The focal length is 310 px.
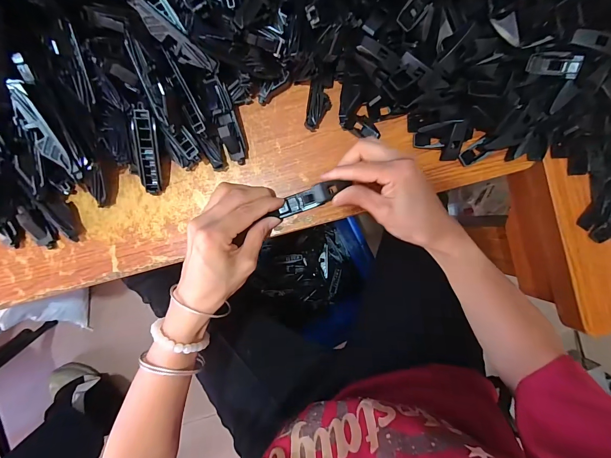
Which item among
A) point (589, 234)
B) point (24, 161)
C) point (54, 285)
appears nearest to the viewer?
point (24, 161)

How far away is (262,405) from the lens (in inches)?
17.07

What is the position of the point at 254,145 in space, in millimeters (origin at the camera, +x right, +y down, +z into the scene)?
(-52, -85, 315)

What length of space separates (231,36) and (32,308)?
2.941ft

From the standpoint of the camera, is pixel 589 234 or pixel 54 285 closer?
pixel 54 285

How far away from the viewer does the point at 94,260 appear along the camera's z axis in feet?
1.004

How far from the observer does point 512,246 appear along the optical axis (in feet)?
1.469

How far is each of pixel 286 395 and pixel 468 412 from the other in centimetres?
23.8

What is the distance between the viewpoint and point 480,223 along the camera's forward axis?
81.0 centimetres

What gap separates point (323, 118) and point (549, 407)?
0.324 meters

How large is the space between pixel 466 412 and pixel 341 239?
0.449 meters

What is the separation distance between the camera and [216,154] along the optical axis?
0.987 ft

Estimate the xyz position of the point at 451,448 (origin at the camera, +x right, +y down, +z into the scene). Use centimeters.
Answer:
(11.2, 16.8, 23.5)

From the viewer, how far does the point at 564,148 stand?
333mm

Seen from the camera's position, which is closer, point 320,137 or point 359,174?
point 359,174

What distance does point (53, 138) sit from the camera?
0.833ft

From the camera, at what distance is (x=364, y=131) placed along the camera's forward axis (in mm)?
319

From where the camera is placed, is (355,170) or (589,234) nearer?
(355,170)

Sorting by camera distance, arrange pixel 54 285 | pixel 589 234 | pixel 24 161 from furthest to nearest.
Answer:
pixel 589 234
pixel 54 285
pixel 24 161

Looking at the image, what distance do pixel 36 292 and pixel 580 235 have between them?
573mm

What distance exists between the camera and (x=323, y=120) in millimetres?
320

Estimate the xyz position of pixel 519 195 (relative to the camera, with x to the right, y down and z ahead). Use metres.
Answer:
(0.275, -0.043, 0.393)

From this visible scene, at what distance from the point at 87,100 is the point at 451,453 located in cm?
41.0
